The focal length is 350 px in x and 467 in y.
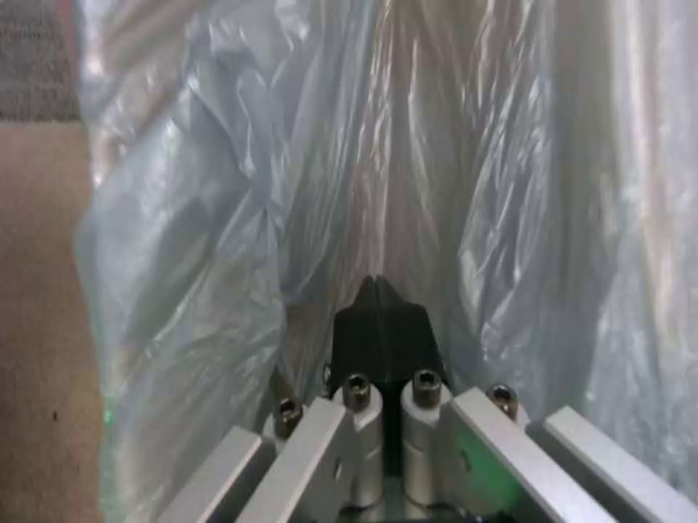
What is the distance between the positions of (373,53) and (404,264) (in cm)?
7.8

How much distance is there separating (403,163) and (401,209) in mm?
17

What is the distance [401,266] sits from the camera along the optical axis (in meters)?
0.170

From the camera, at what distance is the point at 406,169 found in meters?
0.170

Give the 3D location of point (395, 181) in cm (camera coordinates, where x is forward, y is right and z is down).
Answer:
(17.1, 2.2, -2.9)

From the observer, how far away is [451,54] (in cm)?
17.0

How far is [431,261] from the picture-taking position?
0.167 metres

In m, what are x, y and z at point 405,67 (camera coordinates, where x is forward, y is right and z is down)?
(0.171, 0.027, -0.071)

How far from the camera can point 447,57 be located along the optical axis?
171 mm

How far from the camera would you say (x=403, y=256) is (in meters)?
0.170

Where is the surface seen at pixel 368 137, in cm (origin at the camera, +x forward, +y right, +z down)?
(17.1, 0.9, -4.5)

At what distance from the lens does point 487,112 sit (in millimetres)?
167

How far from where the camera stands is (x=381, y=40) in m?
0.171

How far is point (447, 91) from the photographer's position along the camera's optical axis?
0.559 feet
